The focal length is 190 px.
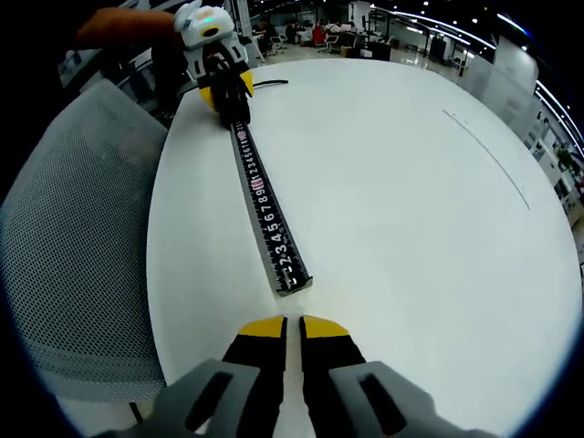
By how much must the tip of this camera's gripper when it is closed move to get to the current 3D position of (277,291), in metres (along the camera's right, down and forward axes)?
(-0.016, -0.014, 0.010)

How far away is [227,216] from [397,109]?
1.108 ft

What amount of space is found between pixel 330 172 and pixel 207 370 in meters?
0.193

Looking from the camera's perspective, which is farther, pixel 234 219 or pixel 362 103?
pixel 362 103

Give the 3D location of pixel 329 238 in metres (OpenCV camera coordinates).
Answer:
(0.029, 0.010, 0.157)

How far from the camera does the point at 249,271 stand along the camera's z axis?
0.148 m

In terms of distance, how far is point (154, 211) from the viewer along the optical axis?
18.9 cm

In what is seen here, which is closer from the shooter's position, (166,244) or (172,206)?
(166,244)

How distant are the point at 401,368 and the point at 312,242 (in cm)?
12.9

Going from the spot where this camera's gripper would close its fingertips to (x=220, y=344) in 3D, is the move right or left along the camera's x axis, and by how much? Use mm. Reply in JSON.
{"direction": "left", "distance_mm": 61}

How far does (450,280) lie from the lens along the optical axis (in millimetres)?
127

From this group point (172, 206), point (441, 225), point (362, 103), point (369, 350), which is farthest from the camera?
point (362, 103)

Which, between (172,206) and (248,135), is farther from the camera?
(248,135)

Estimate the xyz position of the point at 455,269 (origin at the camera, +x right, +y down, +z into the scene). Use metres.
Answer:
(0.151, 0.041, 0.131)

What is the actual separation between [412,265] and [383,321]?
0.054m

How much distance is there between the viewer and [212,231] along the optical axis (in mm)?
169

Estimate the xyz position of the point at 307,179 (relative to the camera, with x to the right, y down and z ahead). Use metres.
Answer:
(0.013, -0.047, 0.191)

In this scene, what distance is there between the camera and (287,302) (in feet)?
0.440

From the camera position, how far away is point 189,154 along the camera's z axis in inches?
9.27

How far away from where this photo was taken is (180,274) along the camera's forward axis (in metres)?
0.149

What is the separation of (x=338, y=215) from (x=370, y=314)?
88mm

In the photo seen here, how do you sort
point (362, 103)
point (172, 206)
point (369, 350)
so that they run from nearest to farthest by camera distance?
point (369, 350) → point (172, 206) → point (362, 103)

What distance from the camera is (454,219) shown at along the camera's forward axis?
155mm

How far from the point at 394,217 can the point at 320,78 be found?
39.9 cm

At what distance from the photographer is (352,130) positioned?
0.232m

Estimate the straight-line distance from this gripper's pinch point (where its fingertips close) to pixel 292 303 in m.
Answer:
0.011

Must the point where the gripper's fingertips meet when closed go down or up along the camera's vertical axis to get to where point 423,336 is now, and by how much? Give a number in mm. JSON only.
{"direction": "down", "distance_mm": 26}
